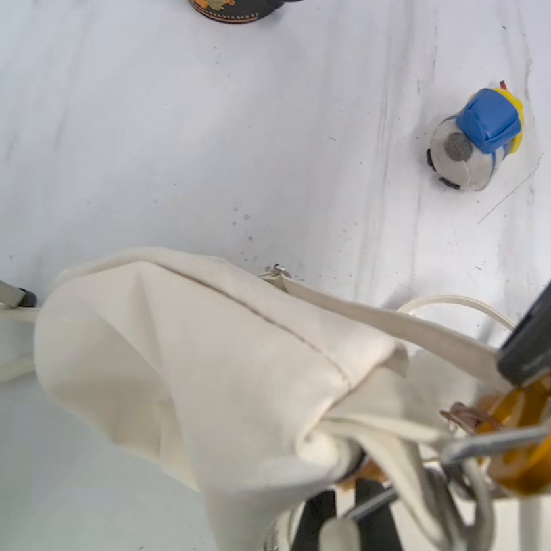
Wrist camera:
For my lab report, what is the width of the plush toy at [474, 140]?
0.050 m
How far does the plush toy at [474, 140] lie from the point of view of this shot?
Close to 0.341 m.
